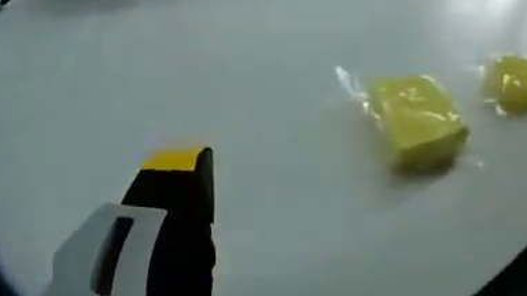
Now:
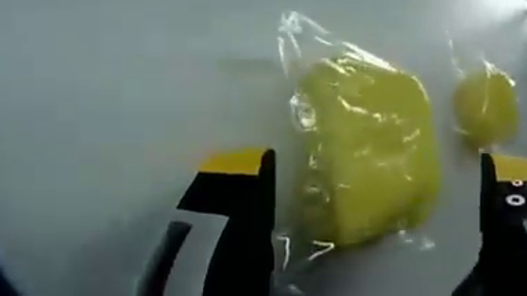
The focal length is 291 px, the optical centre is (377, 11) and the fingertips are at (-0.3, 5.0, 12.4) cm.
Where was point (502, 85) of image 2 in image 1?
[517, 61]
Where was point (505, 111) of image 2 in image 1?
out of view
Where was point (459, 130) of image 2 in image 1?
[488, 101]
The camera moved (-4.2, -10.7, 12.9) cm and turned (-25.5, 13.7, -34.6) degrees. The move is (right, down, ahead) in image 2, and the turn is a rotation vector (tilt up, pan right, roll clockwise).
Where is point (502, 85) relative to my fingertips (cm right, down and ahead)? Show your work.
In image 1: (517, 61)
Lens distortion: significant, but it mostly cancels in the depth
Corrected for the turn = (517, 61) rotated by (25.5, -13.7, 34.6) degrees = (429, -17)
Shift in y = -17 − 85 = -102 px
Pixels from centre = -17 − 11 = -28 px
Depth = (focal length × move down − pixels from centre × move ahead) / shift = (291 × (-10.7) − (-28) × 12.9) / (-102) = (-3113.7 − (-361.2)) / (-102) = -2752.5 / (-102) = 27.0 cm
Right of the camera ≈ 12.7 cm
Down from the camera ≈ 7.6 cm
From the fingertips = (right, down, depth) − fingertips = (12.7, 7.6, 27.0) − (-0.3, 5.0, 12.4) = (13.0, 2.6, 14.6) cm
Would closing now pinch that exact spot? no
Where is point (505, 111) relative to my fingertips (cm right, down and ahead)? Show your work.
In image 1: out of view, so can't triangulate
Depth ≈ 25.7 cm
Right of the camera ≈ 12.7 cm
Down from the camera ≈ 10.0 cm
From the fingertips = (right, down, depth) − fingertips = (12.7, 10.0, 25.7) − (-0.3, 5.0, 12.4) = (13.0, 5.0, 13.3) cm
Would closing now pinch that exact spot? no
